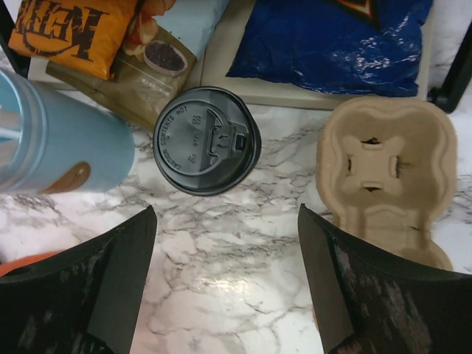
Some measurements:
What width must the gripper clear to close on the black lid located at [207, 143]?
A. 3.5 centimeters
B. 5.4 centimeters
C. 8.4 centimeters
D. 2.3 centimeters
C. 8.4 centimeters
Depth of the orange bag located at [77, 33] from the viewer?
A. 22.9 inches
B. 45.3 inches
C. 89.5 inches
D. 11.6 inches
D. 11.6 inches
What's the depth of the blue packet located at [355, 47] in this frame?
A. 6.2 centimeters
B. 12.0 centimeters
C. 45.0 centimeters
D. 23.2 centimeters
D. 23.2 centimeters
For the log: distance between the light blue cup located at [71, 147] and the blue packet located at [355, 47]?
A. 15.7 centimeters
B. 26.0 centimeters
B. 26.0 centimeters
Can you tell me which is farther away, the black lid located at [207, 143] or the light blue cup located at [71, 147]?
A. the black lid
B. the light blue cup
B. the light blue cup
